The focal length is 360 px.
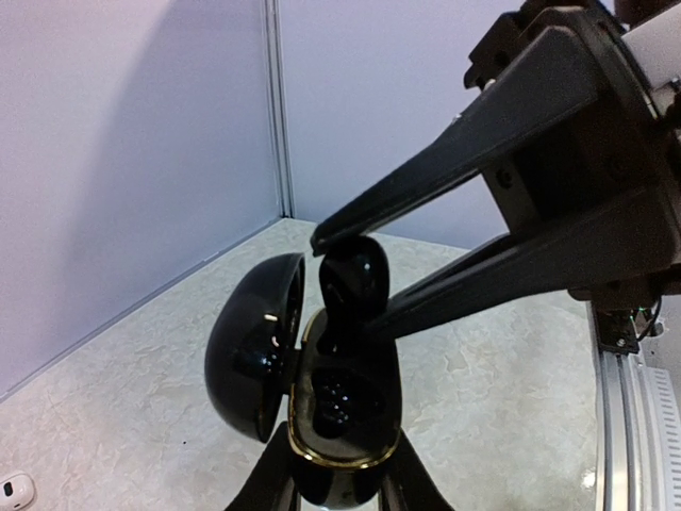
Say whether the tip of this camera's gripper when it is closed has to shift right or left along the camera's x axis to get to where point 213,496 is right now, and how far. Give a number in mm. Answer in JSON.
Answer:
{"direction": "left", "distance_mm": 119}

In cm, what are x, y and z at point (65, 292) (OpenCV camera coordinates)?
(-44.2, 6.7, 47.3)

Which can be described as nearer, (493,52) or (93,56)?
(493,52)

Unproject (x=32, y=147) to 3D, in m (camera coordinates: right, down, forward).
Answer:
(-0.444, -0.150, 0.384)

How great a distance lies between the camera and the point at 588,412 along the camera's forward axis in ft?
1.066

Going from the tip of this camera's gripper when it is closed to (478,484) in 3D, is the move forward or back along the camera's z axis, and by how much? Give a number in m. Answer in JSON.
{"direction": "forward", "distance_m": 0.184}

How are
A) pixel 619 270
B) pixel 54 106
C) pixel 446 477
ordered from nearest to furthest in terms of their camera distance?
pixel 619 270
pixel 446 477
pixel 54 106

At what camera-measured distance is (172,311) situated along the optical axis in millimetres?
561

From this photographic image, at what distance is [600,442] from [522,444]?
3.78 inches

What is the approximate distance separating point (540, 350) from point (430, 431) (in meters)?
0.207

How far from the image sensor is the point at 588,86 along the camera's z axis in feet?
0.208

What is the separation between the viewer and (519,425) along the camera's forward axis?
0.331 meters

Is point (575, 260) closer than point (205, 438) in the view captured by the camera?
Yes

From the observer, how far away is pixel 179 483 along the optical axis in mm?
287

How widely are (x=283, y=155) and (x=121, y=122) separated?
1.505 feet

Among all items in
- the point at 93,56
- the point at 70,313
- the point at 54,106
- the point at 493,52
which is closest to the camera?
the point at 493,52

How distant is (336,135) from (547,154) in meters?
0.776

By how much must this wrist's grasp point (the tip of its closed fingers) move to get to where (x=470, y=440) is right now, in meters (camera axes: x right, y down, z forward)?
(0.138, 0.144, 0.233)

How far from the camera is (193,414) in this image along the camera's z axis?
1.219 feet

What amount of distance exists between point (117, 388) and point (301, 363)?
458mm

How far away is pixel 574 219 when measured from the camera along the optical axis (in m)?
0.068

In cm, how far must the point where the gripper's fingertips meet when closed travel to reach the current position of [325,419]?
3.2

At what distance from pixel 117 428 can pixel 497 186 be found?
1.484 feet

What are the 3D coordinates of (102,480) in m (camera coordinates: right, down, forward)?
(-0.249, 0.243, 0.274)

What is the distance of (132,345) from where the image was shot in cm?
48.0

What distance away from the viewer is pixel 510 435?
0.322 meters

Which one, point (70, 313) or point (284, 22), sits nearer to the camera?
point (70, 313)
